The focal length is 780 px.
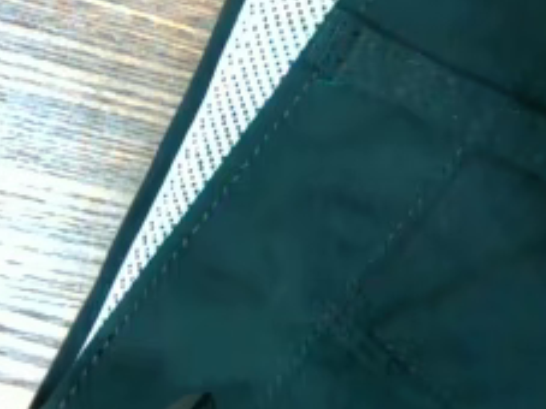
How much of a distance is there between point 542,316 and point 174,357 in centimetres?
7.5

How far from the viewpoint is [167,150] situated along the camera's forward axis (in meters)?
0.154

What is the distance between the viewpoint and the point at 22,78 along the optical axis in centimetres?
15.3

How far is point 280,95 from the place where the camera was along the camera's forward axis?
146mm

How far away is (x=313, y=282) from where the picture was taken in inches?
6.22

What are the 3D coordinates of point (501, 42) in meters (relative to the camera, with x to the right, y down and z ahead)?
(0.042, -0.030, 0.139)

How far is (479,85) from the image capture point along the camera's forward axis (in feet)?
0.464

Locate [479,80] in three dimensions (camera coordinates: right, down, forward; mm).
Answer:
(38, -23, 141)

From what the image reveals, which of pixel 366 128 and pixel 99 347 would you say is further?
pixel 99 347

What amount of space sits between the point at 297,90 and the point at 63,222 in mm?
53

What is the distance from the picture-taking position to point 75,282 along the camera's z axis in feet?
0.556

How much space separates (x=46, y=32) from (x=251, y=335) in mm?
68

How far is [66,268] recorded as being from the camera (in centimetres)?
16.9

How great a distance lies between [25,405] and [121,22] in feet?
0.279

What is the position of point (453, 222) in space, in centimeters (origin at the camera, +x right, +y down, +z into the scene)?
(3.5, 0.4, 15.1)

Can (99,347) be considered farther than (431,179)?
Yes

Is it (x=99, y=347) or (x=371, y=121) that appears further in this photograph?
(x=99, y=347)

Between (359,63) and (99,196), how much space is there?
0.057 meters

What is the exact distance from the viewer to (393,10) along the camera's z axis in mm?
139

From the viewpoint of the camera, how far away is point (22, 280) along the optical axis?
0.558 feet

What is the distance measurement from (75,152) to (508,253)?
85mm
